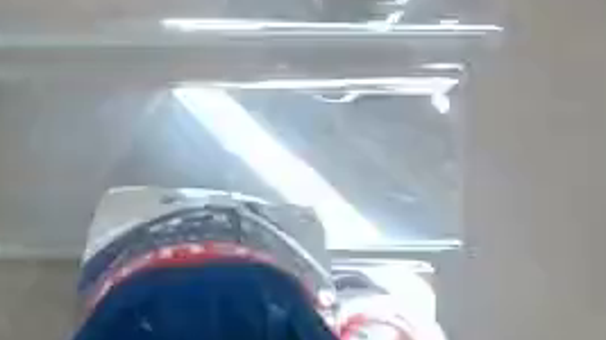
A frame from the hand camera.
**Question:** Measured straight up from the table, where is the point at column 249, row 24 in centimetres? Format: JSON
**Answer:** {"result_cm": 14.6}

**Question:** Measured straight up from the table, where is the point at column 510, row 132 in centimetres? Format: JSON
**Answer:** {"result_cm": 0.0}

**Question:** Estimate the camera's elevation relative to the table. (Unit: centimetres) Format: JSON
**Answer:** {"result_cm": 46.3}

